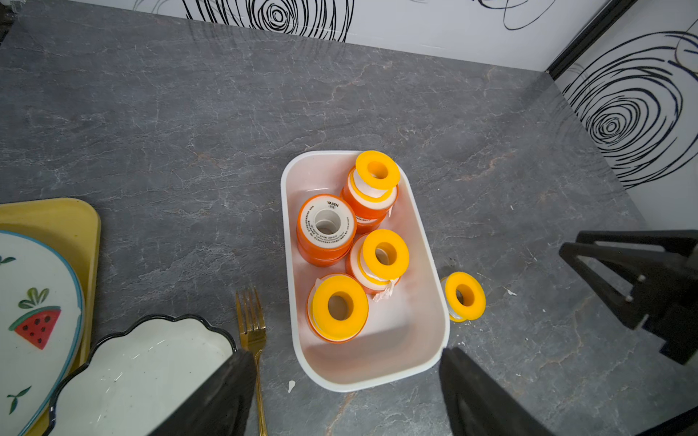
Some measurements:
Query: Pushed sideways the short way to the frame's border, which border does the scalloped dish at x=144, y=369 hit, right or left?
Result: Left
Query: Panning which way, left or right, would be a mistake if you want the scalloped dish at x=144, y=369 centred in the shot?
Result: Right
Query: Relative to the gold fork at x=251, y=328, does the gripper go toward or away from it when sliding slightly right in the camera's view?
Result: Away from
